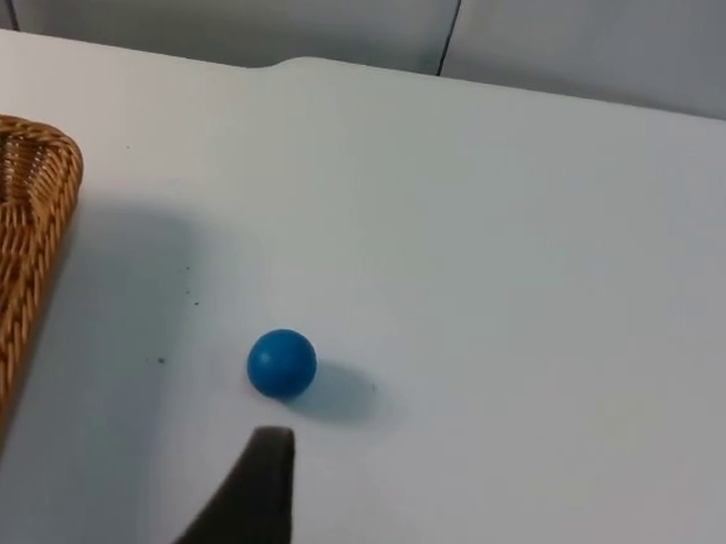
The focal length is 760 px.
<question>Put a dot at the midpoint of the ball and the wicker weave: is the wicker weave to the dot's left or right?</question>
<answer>left</answer>
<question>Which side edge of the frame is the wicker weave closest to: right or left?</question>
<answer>left</answer>
